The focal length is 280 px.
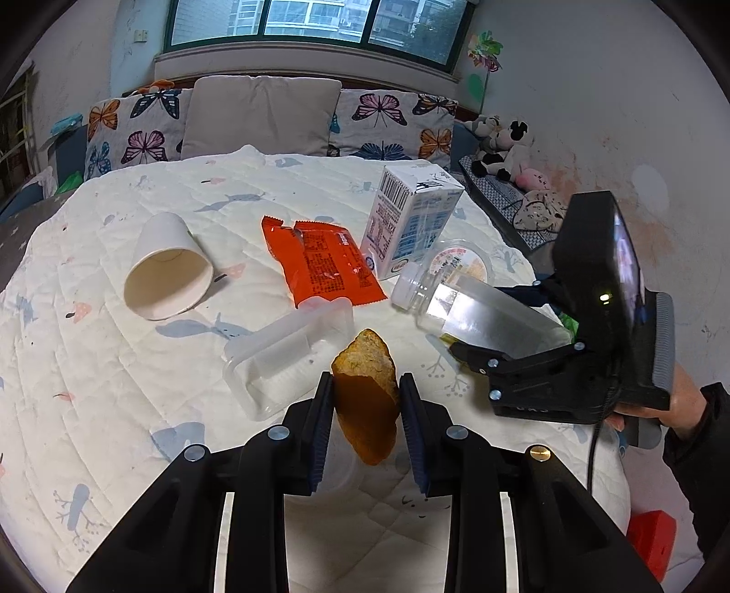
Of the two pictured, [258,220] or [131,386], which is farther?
[258,220]

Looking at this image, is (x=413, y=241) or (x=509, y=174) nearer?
(x=413, y=241)

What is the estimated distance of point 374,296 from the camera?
0.248 m

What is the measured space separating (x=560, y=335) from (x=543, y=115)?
135.9 cm

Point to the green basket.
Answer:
(566,322)

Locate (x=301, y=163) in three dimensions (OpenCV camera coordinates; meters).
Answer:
(-0.105, -0.248, 0.418)

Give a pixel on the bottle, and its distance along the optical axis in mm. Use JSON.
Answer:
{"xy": [479, 310], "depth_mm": 206}

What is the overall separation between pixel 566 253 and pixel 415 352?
149 mm

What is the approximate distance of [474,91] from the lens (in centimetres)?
115.0

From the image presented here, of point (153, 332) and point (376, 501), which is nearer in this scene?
point (376, 501)

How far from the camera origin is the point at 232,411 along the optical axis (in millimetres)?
160

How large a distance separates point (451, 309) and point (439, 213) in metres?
0.083

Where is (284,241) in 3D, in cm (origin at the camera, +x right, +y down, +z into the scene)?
(-7.0, -6.1, 23.8)

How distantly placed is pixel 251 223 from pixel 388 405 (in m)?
0.260

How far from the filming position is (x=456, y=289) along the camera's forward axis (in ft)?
0.710

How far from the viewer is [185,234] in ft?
0.618

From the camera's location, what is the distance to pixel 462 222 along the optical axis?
391 millimetres

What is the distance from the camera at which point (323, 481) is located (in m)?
0.145

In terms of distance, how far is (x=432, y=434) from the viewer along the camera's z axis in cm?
7.7
